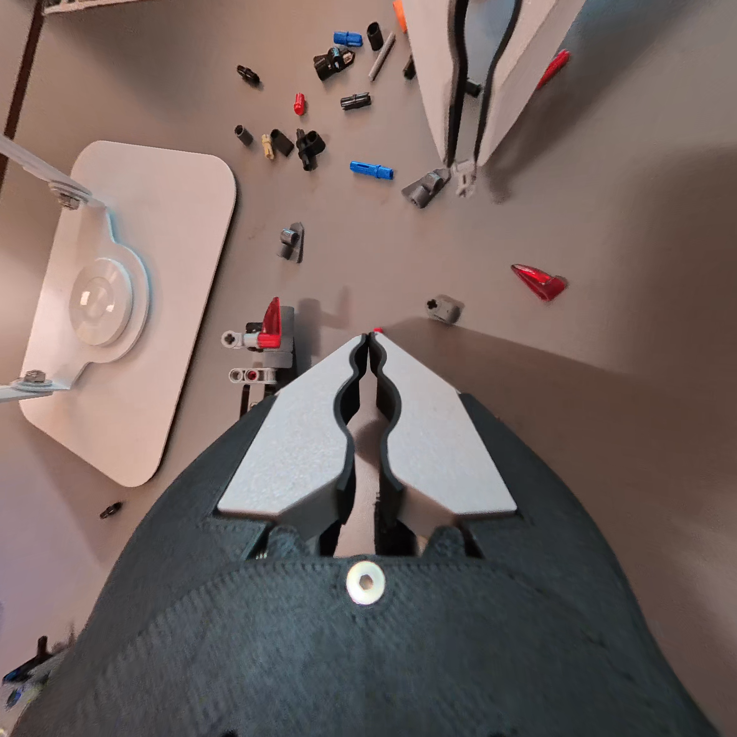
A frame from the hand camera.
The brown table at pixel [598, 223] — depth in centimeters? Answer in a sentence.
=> Looking through the camera, the brown table at pixel [598, 223] is about 13.0 cm away.
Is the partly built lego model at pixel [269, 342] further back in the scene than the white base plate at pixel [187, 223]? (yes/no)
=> No
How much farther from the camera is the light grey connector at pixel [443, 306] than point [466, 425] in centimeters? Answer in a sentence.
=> In this image, the light grey connector at pixel [443, 306] is behind point [466, 425] by roughly 5.8 cm.
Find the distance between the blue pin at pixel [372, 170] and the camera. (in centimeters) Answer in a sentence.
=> In this image, the depth of the blue pin at pixel [372, 170] is roughly 15.9 cm.
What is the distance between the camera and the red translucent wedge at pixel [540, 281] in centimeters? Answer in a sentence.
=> The red translucent wedge at pixel [540, 281] sits 13.2 cm from the camera.
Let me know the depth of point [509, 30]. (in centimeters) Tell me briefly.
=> The range from the camera to point [509, 30] is 8.8 cm.
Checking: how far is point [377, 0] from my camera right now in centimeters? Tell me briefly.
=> Point [377, 0] is at a depth of 16.7 cm.
